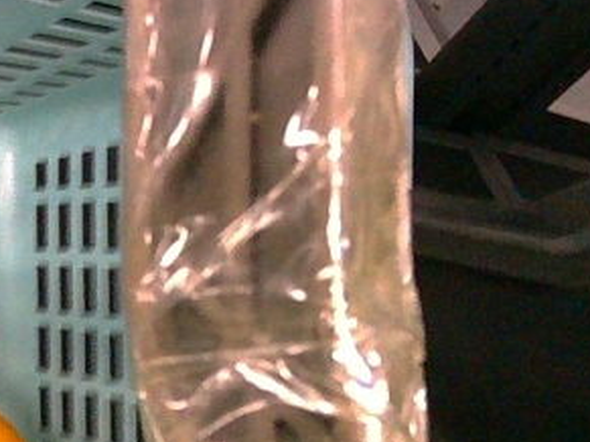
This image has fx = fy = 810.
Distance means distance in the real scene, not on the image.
Q: how far the spot at <82, 230> from the spot at <76, 290>
Don't use digits.
A: Three centimetres
Q: Give an estimate of the distance between the spot at <47, 410> and the spot at <47, 211>. Don't use digits.
A: Eight centimetres
Q: i need the depth for the spot at <41, 82>
Don't use digits.
A: Thirty centimetres
Q: I want to know how far the spot at <47, 410> is from the camera. Don't use digits.
A: Thirty-three centimetres
Q: The spot at <41, 82> is how far from the spot at <59, 102>? Don't use digits.
A: Two centimetres
Q: Please report the distance between the lens and the spot at <59, 102>. Don't use digits.
A: Thirty-two centimetres
